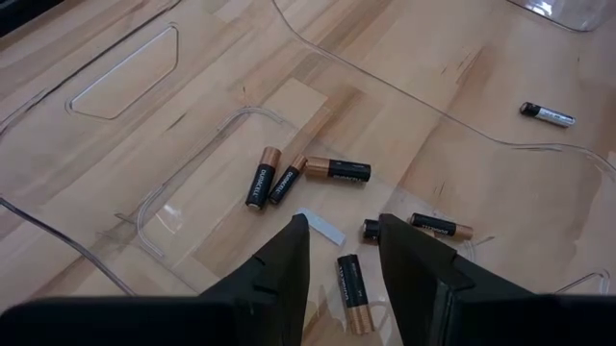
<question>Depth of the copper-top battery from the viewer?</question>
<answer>8.1 in.</answer>
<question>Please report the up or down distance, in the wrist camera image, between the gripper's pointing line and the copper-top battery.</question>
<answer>3.4 in down.</answer>
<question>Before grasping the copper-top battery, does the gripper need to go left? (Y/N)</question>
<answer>N.</answer>
